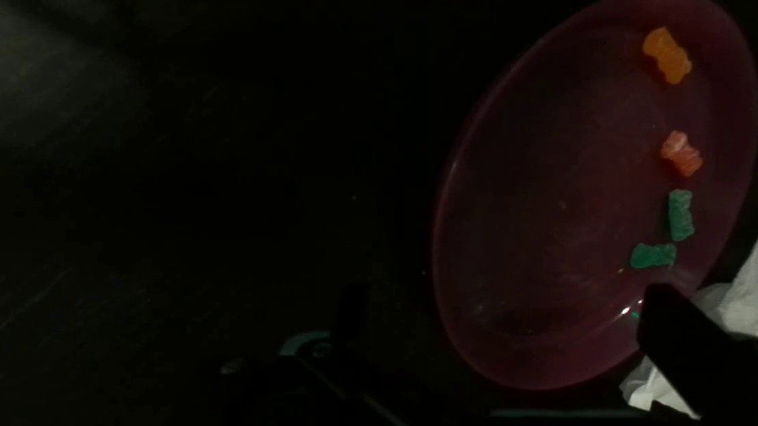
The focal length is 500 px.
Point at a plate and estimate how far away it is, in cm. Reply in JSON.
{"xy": [548, 204], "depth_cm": 22.9}
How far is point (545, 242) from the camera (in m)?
0.238
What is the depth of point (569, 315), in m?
0.266
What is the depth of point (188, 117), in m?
0.152
